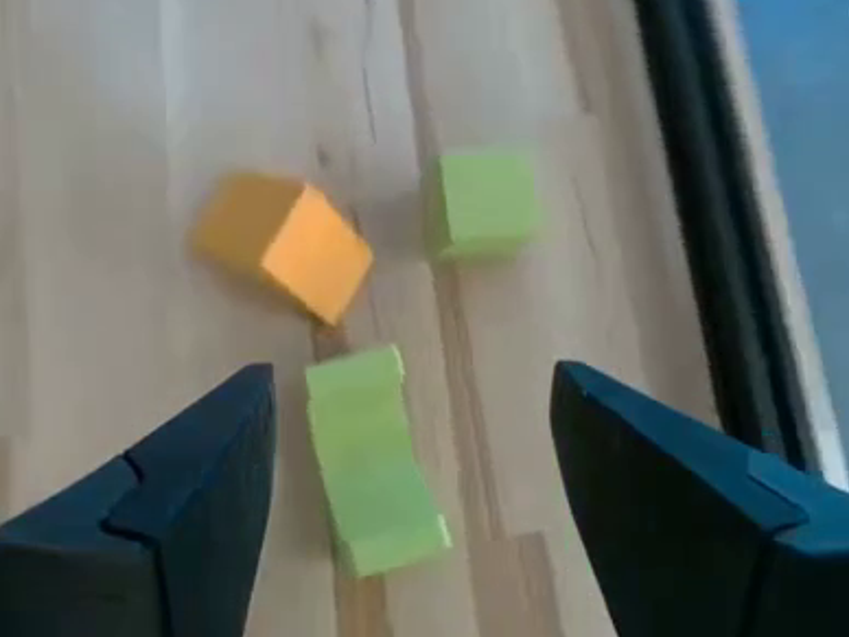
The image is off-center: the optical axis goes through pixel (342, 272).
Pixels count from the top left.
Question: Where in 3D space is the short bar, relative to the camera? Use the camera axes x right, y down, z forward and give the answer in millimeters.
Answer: (7, 61, 222)

